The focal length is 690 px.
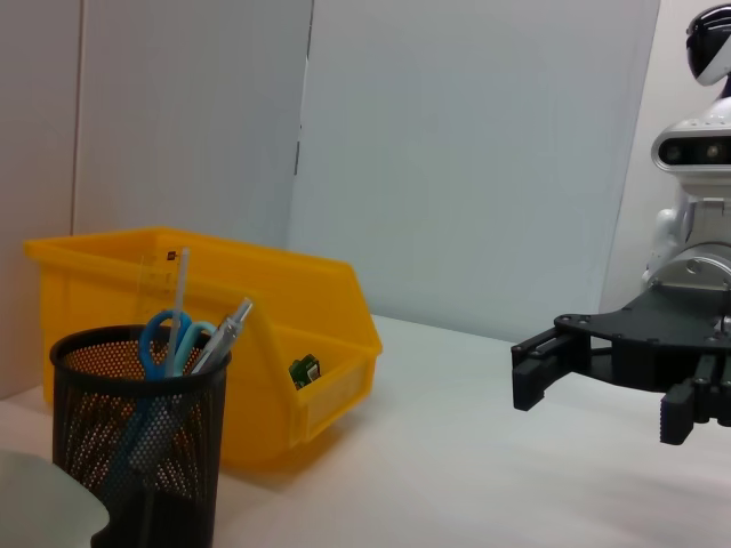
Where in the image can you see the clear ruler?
[159, 279]

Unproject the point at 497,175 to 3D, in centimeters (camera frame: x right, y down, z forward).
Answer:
(16.4, -11.9, 81.8)

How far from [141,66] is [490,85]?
1.324ft

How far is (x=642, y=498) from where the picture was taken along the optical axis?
1.562 ft

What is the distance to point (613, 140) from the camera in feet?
2.532

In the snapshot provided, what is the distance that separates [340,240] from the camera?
0.895 meters

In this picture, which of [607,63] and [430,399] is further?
[607,63]

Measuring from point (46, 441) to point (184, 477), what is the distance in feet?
0.573

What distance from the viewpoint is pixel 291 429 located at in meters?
0.420

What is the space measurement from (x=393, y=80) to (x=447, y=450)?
1.611ft

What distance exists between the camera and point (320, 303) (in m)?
0.537

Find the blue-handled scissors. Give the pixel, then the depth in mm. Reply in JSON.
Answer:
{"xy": [168, 337], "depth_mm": 376}

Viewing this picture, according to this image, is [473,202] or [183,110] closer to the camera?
[183,110]

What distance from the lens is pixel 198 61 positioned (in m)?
0.657

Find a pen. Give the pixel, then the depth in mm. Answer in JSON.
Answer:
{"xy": [229, 330], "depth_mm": 336}

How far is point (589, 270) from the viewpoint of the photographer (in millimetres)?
800

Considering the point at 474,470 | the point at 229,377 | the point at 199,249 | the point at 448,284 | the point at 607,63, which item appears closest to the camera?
the point at 229,377

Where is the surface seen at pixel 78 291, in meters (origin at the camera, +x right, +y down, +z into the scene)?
(-0.185, 0.010, 0.464)

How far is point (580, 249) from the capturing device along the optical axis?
31.49 inches

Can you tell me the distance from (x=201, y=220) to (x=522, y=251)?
371 millimetres
